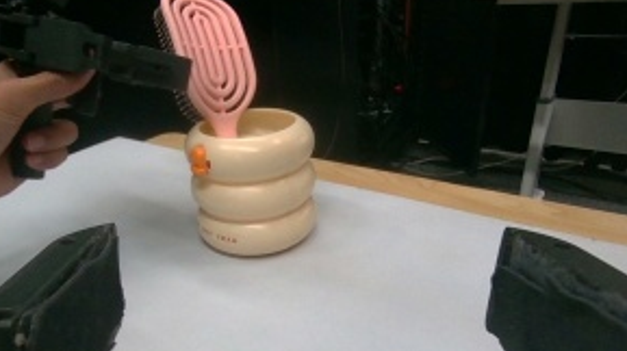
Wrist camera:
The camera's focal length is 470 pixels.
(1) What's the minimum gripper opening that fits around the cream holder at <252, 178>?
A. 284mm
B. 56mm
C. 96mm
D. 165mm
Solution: C. 96mm
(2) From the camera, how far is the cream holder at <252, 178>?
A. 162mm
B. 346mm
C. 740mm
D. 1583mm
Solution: B. 346mm
